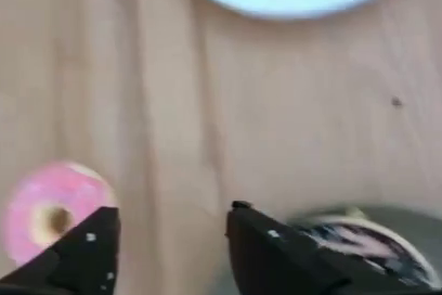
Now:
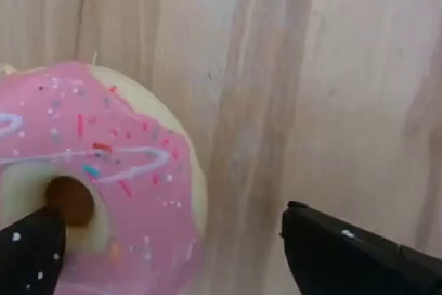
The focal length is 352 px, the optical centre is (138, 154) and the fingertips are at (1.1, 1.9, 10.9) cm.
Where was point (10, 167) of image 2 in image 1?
[37, 206]
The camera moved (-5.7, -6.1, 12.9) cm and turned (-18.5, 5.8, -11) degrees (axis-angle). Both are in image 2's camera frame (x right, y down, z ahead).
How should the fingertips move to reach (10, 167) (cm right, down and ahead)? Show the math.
Match in image 1: (37, 206)
Lens distortion: small
Without the rotation = (37, 206) rotated by (18.5, -5.8, 11) degrees = (-2, 67)
Disparity in y = 67 - 167 = -100 px
Pixels from centre = 67 - 154 = -87 px
Depth = (focal length · move down - pixels from centre · move ahead) / disparity = (352 · (-6.1) - (-87) · 12.9) / (-100) = (-2147.2 - (-1122.3)) / (-100) = -1024.9 / (-100) = 10.2 cm
Right of the camera = (x - centre x) · depth / focal length = (10 - 138) · 10.2 / 352 = -3.7 cm
Down from the camera = (y - centre y) · depth / focal length = (167 - 154) · 10.2 / 352 = 0.4 cm
Offset = (right, down, depth) - fingertips = (-3.7, 0.4, 10.2) - (1.1, 1.9, 10.9) = (-4.8, -1.5, -0.7) cm
Would the fingertips close on that exact spot? maybe
